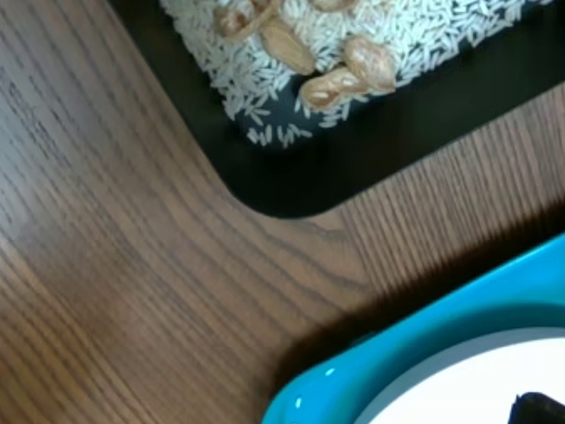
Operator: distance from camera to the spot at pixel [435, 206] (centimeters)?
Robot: The camera is 22.7 cm from the spot at pixel [435, 206].
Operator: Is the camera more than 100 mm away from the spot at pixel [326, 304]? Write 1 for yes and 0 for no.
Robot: 1
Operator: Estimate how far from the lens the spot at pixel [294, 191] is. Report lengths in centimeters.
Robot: 18.7 cm, roughly.
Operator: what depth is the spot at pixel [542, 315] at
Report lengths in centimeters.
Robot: That's 25.8 cm.
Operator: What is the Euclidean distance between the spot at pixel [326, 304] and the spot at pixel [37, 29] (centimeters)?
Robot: Approximately 15.6 cm.
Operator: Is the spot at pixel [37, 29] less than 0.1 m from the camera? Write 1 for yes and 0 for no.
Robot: 0
